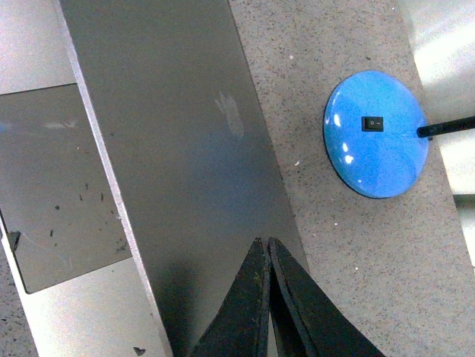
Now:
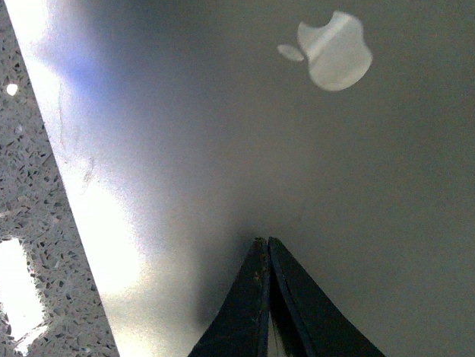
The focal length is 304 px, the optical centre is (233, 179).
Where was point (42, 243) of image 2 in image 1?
out of view
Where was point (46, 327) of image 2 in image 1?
out of view
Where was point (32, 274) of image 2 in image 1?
out of view
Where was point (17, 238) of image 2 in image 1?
out of view
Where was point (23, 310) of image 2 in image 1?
out of view
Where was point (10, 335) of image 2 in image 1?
out of view
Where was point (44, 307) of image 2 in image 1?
out of view
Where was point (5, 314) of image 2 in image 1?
out of view
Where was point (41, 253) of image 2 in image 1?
out of view
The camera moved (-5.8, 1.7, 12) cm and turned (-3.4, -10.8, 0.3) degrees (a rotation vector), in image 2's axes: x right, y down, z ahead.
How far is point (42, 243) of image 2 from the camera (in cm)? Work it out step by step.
Match in image 1: out of view, so can't triangulate
Depth ≈ 10.7 cm
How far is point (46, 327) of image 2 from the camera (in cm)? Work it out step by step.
Match in image 1: out of view, so can't triangulate
Depth ≈ 10.8 cm
